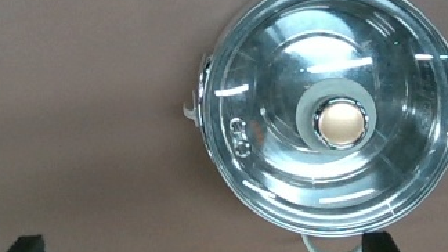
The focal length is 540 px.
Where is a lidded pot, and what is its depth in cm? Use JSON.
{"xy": [336, 108], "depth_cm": 44.7}
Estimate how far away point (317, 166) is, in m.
0.58
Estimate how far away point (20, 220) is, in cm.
64.7
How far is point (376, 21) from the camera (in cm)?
53.3
